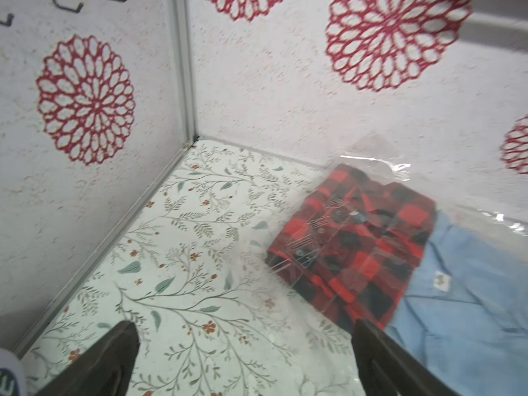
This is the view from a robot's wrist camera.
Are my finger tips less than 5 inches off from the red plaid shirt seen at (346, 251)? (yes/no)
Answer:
No.
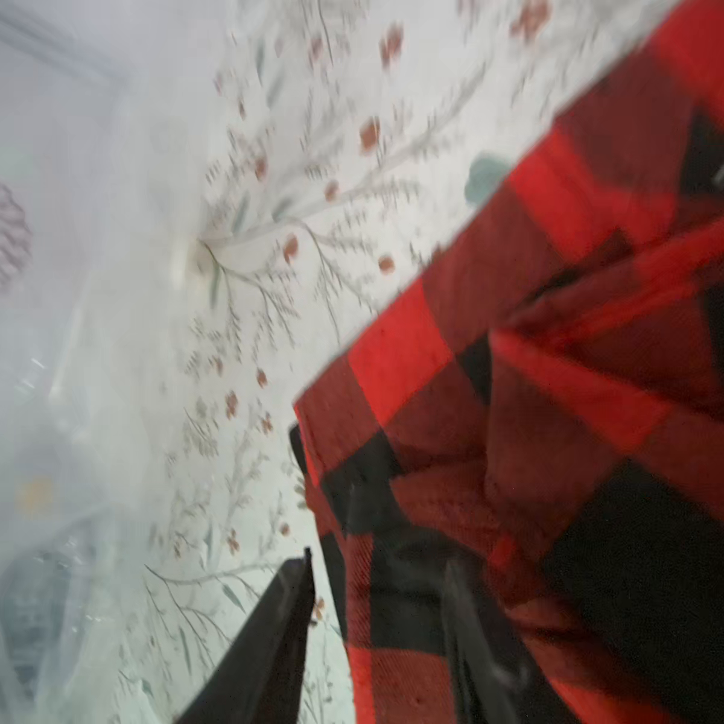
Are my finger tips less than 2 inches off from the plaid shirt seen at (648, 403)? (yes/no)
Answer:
No.
